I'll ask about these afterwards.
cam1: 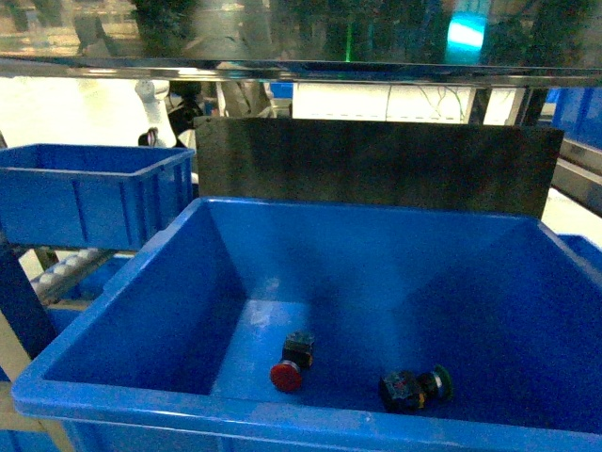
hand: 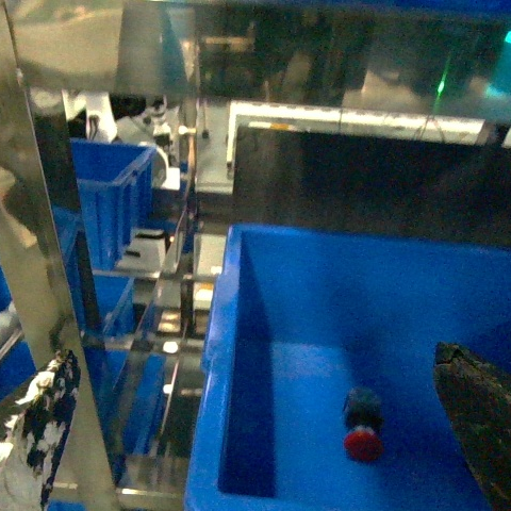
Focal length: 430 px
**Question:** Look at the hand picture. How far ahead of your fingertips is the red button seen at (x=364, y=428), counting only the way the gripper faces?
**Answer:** 21.2 centimeters

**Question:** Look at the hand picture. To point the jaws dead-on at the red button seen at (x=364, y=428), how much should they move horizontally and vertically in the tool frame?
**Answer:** right: 13.5 centimeters, down: 29.2 centimeters

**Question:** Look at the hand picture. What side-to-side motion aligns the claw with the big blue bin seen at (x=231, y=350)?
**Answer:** left: 0.2 centimeters

